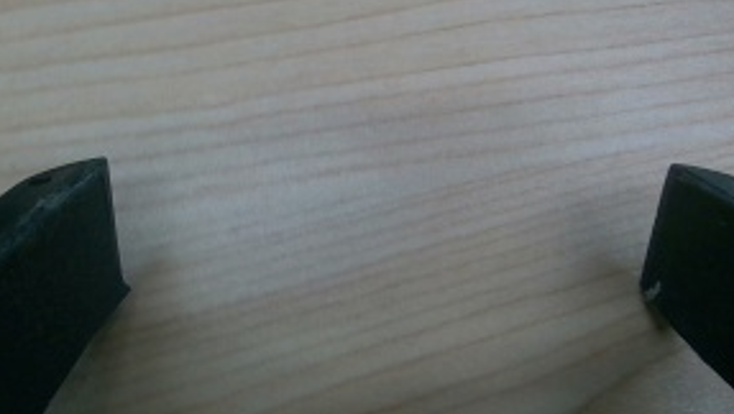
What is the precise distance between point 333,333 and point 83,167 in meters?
0.049

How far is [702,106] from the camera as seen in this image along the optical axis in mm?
118

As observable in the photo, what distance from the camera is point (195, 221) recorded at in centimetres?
10.5

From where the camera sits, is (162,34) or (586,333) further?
(162,34)

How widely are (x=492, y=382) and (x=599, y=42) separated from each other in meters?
0.077

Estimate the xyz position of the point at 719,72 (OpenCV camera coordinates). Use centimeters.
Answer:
(7.5, -2.9, 12.1)

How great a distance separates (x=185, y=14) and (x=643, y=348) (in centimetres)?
11.4

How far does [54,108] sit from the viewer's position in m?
0.113

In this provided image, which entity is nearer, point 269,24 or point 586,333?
point 586,333

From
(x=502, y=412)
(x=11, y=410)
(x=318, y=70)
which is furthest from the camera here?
(x=318, y=70)

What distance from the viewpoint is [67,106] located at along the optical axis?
0.370 feet

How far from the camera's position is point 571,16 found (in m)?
0.125

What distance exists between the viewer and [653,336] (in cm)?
10.0

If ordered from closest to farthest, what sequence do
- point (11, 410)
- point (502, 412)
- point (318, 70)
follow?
point (11, 410)
point (502, 412)
point (318, 70)

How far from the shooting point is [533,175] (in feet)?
0.363

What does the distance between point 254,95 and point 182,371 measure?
0.184ft

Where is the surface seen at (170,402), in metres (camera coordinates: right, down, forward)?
(-0.033, 0.033, 0.093)

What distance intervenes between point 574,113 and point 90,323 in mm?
97

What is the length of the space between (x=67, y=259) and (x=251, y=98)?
0.055 m

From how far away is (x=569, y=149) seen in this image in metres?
0.113

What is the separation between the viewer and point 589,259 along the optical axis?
4.13 inches

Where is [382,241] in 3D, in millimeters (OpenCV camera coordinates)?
(3, 6, 105)

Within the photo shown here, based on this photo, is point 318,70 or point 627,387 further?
point 318,70
